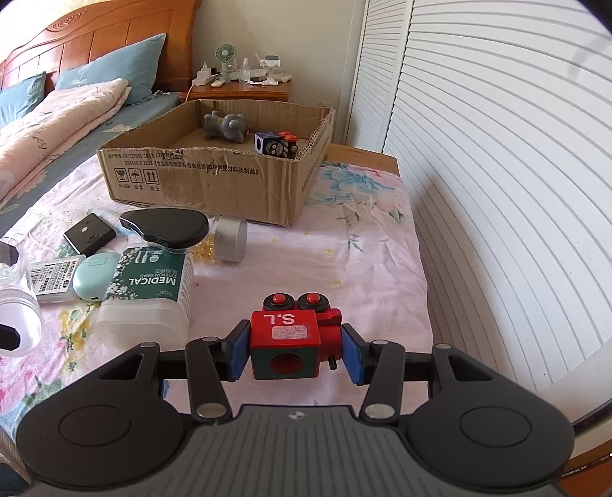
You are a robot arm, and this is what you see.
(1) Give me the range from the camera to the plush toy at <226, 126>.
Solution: 398 mm
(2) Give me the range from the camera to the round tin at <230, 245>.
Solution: 229 mm
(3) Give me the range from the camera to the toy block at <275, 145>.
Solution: 353 mm
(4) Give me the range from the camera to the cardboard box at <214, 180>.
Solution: 262 mm
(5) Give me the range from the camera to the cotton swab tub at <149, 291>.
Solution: 171 mm
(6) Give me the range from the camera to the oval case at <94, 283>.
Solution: 197 mm
